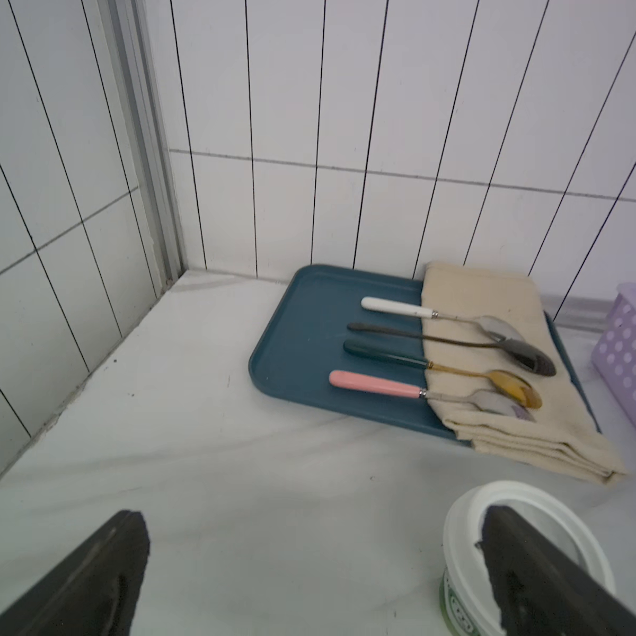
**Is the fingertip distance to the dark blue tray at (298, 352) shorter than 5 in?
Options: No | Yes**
No

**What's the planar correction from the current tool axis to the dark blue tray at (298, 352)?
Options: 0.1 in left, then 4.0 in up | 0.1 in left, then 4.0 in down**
0.1 in left, then 4.0 in down

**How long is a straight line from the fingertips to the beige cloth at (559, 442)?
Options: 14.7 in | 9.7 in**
9.7 in

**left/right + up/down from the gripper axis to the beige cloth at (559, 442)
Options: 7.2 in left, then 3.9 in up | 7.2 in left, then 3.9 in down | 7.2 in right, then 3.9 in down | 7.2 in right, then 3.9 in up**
7.2 in right, then 3.9 in down

